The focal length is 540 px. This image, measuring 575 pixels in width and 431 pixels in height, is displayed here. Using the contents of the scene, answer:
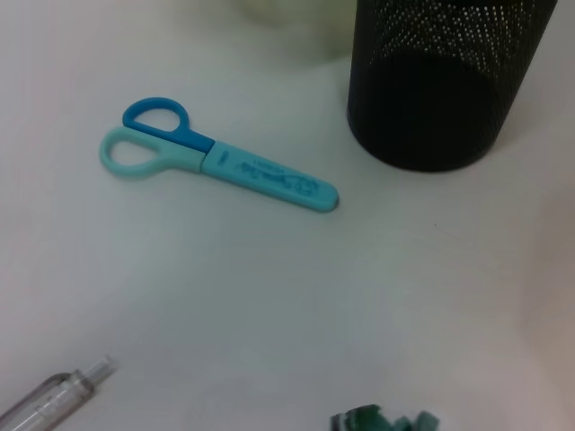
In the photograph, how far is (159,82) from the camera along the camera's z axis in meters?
0.307

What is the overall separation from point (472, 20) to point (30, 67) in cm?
24.6

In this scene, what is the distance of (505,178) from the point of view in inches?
10.48

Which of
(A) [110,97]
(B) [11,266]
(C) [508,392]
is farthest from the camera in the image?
(A) [110,97]

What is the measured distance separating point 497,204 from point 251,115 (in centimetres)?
13.3

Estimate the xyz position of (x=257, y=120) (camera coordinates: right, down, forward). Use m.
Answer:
(-0.019, -0.051, 0.290)

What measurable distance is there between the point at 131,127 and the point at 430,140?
150 mm

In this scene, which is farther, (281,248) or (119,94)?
(119,94)

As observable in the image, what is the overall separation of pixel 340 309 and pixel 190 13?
0.214 metres

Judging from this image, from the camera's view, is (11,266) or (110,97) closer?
(11,266)

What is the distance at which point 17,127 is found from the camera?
0.291m

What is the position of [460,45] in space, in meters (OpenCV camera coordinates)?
(0.062, -0.064, 0.206)

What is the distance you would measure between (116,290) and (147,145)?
0.260 feet

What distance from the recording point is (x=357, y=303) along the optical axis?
232 millimetres

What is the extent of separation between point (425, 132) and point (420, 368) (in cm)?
10.3

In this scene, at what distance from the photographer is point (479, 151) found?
0.264 metres

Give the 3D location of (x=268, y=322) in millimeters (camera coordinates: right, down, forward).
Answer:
(-11, 44, 228)

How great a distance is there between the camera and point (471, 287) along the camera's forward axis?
0.235 metres

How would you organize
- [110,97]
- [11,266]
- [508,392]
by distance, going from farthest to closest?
[110,97] > [11,266] > [508,392]

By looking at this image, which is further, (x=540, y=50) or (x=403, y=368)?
(x=540, y=50)

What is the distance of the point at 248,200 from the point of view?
0.262 metres

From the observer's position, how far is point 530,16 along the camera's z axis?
198 millimetres

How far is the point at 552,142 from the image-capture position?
277 millimetres
